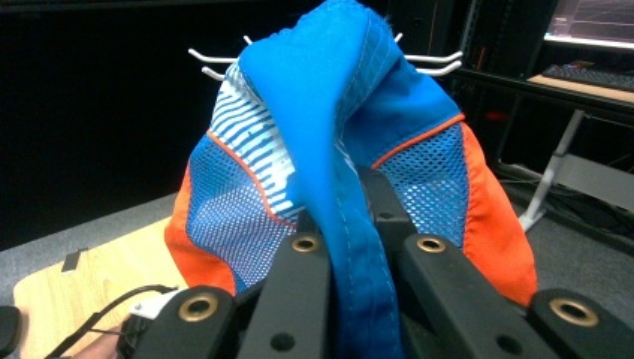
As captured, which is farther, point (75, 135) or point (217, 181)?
point (75, 135)

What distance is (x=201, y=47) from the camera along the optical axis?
4.470 ft

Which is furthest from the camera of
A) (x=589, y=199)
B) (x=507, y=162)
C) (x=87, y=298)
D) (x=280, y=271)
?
(x=507, y=162)

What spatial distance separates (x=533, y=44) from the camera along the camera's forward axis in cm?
159.3

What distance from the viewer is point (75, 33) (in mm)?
1097

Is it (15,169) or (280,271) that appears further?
(15,169)

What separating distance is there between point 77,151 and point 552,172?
6.690 feet

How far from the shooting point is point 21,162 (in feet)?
3.88

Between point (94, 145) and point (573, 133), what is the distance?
6.519 ft

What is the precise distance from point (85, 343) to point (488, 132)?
2.09 m

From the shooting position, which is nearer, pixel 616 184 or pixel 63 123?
pixel 63 123

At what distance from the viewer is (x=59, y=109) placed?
117.2 cm

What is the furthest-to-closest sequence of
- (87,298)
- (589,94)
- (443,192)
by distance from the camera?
1. (589,94)
2. (87,298)
3. (443,192)

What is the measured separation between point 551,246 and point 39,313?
1837mm

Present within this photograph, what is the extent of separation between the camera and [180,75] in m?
1.36

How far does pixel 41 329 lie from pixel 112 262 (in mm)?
138

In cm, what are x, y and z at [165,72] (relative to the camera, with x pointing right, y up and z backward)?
(-61.9, 43.6, -132.5)

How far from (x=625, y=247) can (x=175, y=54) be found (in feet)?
7.20

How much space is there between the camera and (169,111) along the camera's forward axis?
55.62 inches

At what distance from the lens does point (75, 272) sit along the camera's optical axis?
574 mm

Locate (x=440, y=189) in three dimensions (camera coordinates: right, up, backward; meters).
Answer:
(0.045, -0.004, -0.119)

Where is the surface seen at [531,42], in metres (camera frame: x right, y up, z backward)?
(1.064, 0.675, -1.594)

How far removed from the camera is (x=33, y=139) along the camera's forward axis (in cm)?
117.1
